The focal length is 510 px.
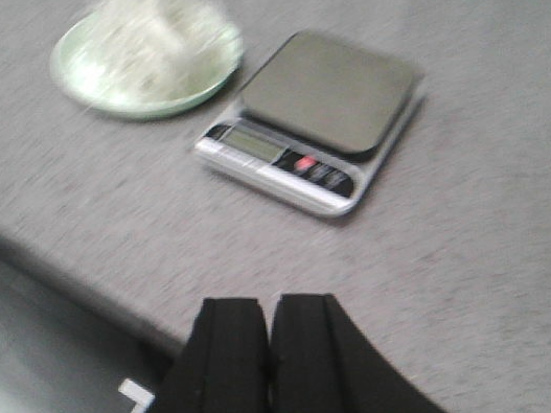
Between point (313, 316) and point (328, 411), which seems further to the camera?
point (313, 316)

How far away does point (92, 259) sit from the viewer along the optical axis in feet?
1.250

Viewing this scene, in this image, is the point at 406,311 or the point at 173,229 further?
the point at 173,229

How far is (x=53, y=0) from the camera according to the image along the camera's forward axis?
61.2 cm

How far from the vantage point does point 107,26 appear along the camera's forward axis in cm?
48.1

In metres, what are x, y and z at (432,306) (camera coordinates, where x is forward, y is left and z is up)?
(0.375, -0.112, -0.071)

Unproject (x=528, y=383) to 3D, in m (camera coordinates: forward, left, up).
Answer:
(0.343, -0.163, -0.114)

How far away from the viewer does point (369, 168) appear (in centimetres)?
43.0

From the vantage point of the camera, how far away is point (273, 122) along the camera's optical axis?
0.445 m

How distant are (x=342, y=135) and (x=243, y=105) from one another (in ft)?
0.303

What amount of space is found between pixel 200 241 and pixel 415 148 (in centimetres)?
22.0

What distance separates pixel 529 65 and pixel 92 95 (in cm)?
46.5

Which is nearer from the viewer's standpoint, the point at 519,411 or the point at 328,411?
the point at 328,411

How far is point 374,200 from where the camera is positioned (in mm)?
436

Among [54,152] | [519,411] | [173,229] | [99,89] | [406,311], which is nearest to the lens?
[519,411]

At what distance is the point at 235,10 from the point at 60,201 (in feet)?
1.106

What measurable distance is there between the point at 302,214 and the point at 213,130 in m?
0.109

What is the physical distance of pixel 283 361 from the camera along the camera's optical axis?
0.090 meters

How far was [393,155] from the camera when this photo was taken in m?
0.474

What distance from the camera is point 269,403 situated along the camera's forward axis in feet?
0.272

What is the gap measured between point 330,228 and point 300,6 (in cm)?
34.5

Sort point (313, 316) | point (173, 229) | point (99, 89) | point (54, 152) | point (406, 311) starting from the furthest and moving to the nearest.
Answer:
point (99, 89) > point (54, 152) > point (173, 229) > point (406, 311) > point (313, 316)

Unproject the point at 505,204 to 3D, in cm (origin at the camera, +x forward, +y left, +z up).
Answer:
(44.4, -19.3, 0.2)
